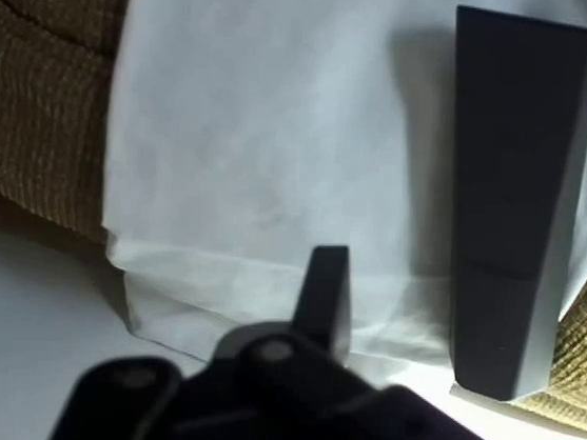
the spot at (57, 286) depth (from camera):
45.0 cm
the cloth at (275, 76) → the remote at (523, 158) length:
8.8 cm
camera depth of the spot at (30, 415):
42.0 cm
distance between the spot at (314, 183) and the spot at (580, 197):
9.5 cm
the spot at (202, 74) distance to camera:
26.9 cm
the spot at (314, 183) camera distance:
27.7 cm
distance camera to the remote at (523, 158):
24.6 cm
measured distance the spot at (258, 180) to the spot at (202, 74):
4.2 cm
